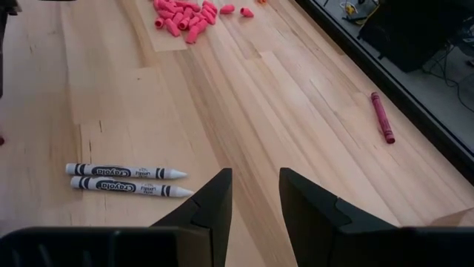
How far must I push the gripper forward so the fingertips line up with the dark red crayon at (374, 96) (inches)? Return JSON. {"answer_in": 9.1}
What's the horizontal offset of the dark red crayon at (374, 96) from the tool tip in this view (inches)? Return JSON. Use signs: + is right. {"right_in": 7.1}
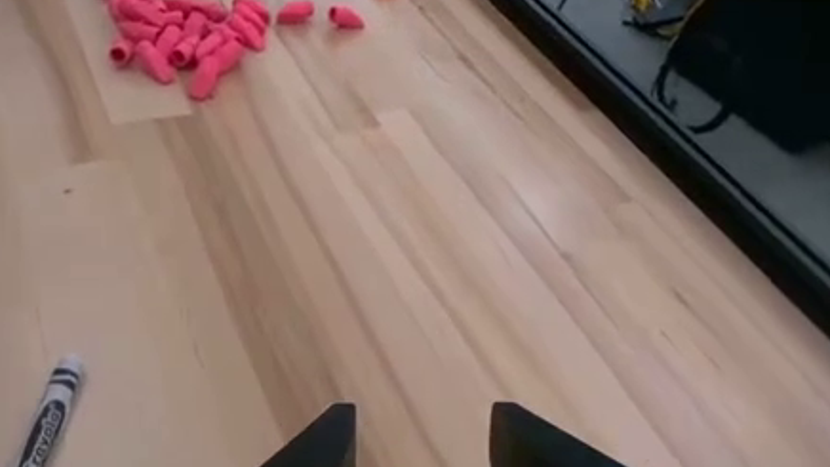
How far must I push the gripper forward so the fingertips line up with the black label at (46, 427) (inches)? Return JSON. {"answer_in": 3.1}
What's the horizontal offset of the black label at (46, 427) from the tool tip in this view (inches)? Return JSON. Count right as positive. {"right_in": -4.6}
